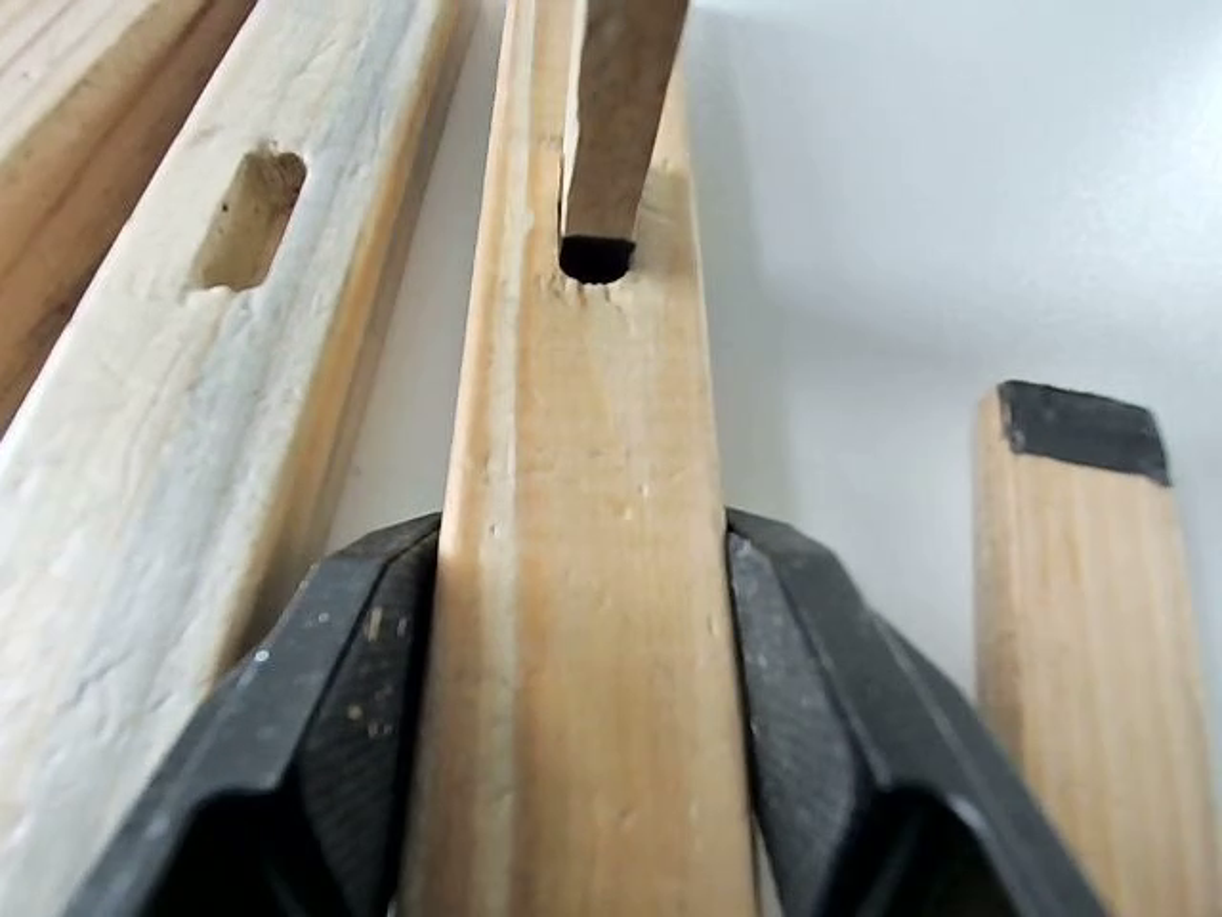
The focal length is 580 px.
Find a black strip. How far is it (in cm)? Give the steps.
Pixel: (1075, 428)
Edges: (1003, 413), (1162, 446)
Apparent span = √((1162 - 1003)² + (446 - 413)²) = 162 px
True span ≈ 2.7 cm
Distance = focal length × true span / apparent span = 580 × 2.7 / 162 = 9.7 cm
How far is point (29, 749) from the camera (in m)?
0.07
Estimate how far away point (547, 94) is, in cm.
11.4
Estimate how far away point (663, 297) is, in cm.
9.7
